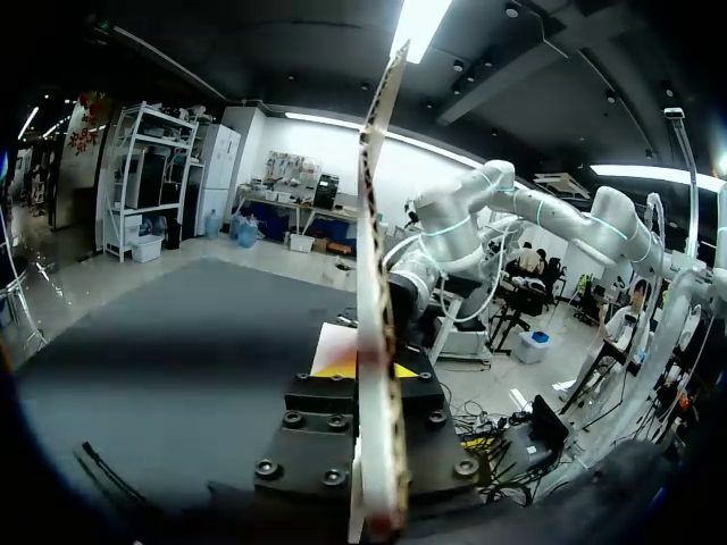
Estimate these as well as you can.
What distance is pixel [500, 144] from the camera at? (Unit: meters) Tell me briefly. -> I'd estimate 4.18 m.
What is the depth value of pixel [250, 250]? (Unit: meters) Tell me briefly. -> 3.38 m or so.
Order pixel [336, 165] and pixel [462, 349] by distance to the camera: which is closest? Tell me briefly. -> Should be pixel [462, 349].
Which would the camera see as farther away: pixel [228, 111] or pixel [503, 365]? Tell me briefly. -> Probably pixel [228, 111].
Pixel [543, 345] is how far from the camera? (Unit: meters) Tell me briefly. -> Looks like 1.88 m.
